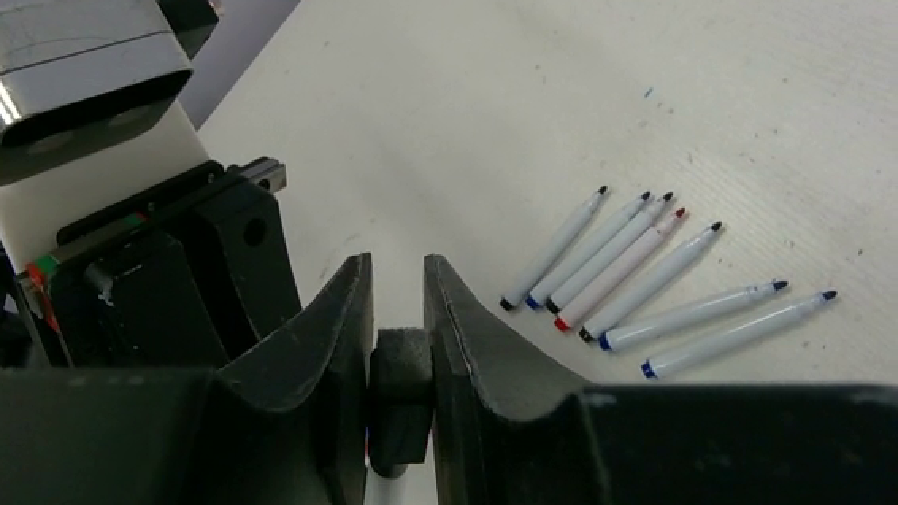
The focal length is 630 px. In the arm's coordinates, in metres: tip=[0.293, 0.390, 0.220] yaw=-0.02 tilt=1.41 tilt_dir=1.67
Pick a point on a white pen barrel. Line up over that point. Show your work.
White pen barrel: pixel (727, 304)
Where the gripper would land: (654, 365)
Offset right in the picture ≈ 0.037 m
Offset up in the picture ≈ 0.024 m
Picture right, in the arm's axes = (cos(yaw), sin(yaw)) = (cos(-0.02), sin(-0.02)) = (1.000, -0.020)
Picture up, in the arm's axes = (-sin(yaw), cos(yaw)) = (0.020, 1.000)
Move = offset right * picture right + offset up * picture up = 0.037 * (1.000, -0.020) + 0.024 * (0.020, 1.000) = (0.037, 0.023) m
Goal = tip + move = (0.293, 0.390) + (0.037, 0.023) = (0.330, 0.413) m
Distance to move = sqrt(0.037^2 + 0.023^2) = 0.044 m
Lined up before the move (within 0.02 m)? 0.044 >= 0.02, so no
